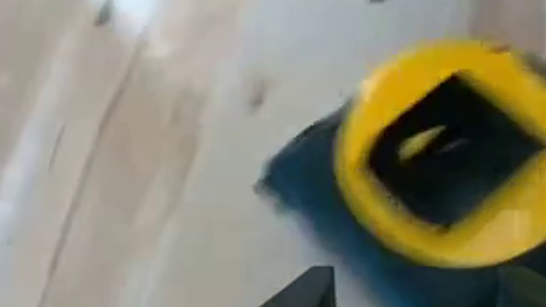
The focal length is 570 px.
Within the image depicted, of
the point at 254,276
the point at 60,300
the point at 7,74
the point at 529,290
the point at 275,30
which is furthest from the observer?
the point at 7,74

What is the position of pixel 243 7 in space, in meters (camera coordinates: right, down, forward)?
(-0.011, -0.064, 0.262)

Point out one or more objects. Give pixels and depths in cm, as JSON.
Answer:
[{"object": "tape measure", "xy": [467, 180], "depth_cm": 13.0}]

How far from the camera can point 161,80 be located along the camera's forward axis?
258mm

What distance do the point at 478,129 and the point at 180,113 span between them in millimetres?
142

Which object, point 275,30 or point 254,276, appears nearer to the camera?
point 254,276

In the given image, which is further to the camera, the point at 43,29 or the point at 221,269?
the point at 43,29

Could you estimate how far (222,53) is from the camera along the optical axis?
0.832ft

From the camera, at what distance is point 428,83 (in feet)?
0.450

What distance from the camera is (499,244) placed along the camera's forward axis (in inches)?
4.70

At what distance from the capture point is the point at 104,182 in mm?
241

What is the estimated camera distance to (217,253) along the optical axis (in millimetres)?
207

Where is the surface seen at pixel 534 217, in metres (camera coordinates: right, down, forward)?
(0.058, 0.014, 0.119)

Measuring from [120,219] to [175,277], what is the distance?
0.036 metres

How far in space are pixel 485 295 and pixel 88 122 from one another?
0.627 feet

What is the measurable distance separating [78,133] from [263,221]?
3.90 inches

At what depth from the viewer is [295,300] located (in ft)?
0.284

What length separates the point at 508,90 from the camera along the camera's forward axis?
0.430 ft
